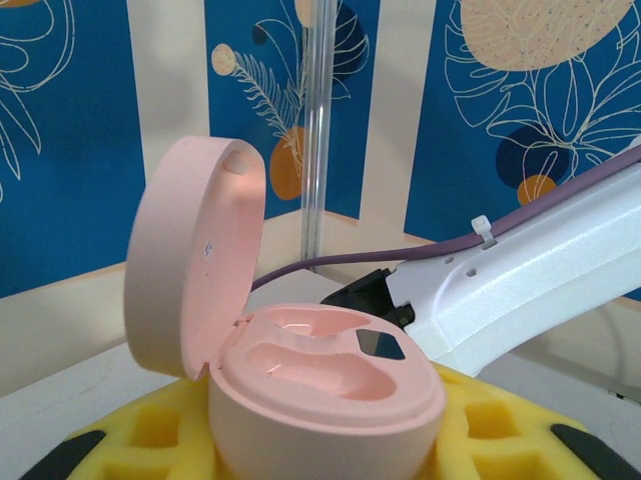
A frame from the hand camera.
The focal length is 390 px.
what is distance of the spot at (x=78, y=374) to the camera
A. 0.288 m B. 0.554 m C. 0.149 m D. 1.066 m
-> B
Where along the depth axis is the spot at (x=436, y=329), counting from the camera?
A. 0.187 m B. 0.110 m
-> A
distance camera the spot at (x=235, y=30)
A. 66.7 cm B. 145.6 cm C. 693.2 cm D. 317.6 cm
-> A
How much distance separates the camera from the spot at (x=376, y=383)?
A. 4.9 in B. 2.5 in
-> B
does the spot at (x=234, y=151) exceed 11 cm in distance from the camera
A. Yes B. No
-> B
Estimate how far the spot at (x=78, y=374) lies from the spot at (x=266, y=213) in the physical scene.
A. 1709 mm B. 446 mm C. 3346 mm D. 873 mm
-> B
